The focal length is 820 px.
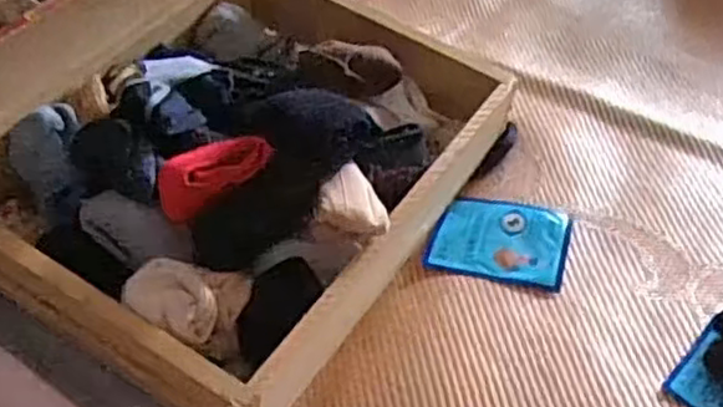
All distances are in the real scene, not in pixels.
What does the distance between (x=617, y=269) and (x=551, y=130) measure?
0.17 m

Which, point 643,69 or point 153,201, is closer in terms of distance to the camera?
point 153,201

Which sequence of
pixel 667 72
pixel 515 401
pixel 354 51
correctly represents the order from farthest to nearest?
pixel 667 72, pixel 354 51, pixel 515 401

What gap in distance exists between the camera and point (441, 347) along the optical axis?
0.59 metres

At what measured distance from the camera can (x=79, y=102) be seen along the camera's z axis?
66.5 centimetres

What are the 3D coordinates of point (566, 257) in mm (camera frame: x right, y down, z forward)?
(163, 43, 646)

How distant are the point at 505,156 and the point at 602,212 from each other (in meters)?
0.10

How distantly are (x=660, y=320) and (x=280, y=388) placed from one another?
281 mm

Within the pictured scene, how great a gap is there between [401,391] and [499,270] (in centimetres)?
13.2

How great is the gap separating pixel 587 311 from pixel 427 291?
12.1cm

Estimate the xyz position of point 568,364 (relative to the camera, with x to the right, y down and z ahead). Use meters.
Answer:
(0.146, 0.114, 0.576)

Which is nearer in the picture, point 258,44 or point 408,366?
point 408,366

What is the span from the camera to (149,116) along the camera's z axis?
0.60 m

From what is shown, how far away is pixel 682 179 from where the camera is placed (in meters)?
0.72

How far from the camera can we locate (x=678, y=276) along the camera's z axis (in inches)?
25.02

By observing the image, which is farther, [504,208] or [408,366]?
[504,208]

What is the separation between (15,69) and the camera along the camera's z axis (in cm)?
60.8

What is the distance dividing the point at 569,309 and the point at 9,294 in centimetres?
40.5

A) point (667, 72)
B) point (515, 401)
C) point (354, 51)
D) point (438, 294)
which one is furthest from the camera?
point (667, 72)

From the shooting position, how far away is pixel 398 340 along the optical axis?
1.954ft

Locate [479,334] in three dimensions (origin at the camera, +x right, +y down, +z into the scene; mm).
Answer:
(87, 96, 601)

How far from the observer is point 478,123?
662mm

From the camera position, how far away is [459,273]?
0.64 m
